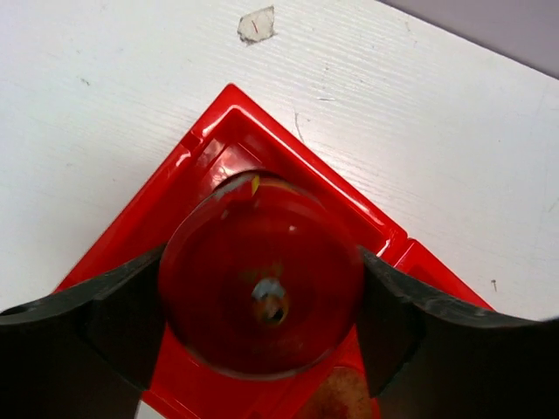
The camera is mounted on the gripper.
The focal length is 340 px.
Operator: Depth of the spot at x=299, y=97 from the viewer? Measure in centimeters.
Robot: 24.3 centimeters
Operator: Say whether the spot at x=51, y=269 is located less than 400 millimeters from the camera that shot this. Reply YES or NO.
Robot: YES
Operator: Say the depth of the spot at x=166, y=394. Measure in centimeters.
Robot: 20.5 centimeters
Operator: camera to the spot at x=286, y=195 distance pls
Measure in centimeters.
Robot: 10.2 centimeters
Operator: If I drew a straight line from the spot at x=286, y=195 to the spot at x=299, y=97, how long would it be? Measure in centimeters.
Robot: 16.1 centimeters
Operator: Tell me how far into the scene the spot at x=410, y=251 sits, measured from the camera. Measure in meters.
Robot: 0.175 meters
